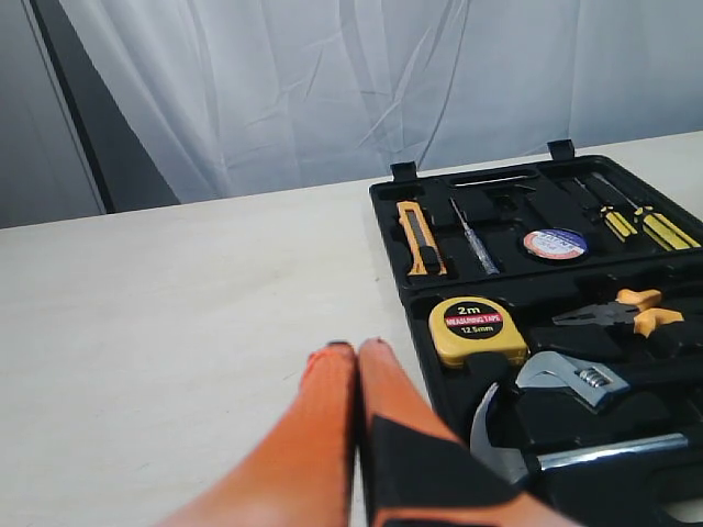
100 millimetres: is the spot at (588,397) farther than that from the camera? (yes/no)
Yes.
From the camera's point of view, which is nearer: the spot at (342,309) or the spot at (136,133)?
spot at (342,309)
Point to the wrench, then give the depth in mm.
(571,379), 339 millimetres
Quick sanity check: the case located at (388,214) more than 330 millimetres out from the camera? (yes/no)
Yes.
